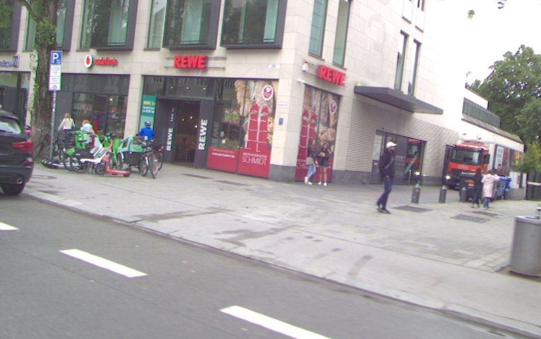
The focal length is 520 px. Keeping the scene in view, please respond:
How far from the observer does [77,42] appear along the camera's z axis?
30.0m

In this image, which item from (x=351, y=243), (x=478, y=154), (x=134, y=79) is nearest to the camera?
(x=351, y=243)

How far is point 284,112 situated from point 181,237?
1266 cm

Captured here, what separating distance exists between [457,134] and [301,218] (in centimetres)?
2851

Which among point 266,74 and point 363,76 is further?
point 363,76

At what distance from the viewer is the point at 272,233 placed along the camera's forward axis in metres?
9.27

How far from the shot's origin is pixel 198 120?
28.6m

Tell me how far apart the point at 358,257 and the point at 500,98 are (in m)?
69.1

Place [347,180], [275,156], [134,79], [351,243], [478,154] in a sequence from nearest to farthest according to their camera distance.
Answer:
1. [351,243]
2. [275,156]
3. [347,180]
4. [134,79]
5. [478,154]

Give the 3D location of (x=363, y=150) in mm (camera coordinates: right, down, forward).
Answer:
(4667, -889, 25456)

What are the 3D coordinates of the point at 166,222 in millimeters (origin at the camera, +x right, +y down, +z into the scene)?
(-1803, 900, 9426)

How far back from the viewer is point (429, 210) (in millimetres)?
16066

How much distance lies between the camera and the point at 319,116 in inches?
880

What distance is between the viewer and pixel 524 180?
3301 cm

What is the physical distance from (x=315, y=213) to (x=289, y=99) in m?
8.72

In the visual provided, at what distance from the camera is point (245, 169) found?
2195 centimetres

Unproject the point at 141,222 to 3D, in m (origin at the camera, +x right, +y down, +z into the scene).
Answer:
(-2.20, 0.88, 9.34)

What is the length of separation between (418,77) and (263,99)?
498 inches

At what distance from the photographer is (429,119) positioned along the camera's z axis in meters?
31.9

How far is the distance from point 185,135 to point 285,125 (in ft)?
32.7

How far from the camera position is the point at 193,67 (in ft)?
77.4

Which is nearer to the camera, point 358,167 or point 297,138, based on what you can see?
point 297,138

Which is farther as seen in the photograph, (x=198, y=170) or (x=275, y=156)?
(x=198, y=170)
